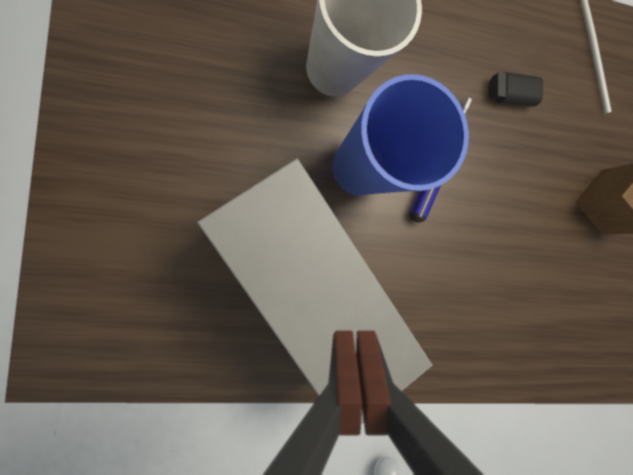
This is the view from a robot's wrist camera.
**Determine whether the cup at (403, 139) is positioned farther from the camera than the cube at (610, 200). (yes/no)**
No

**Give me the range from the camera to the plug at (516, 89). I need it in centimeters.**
34.1

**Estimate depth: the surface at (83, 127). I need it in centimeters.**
28.0

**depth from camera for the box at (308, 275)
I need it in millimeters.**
216

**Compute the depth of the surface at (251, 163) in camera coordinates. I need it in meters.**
0.306

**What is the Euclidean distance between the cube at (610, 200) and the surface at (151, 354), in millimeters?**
412

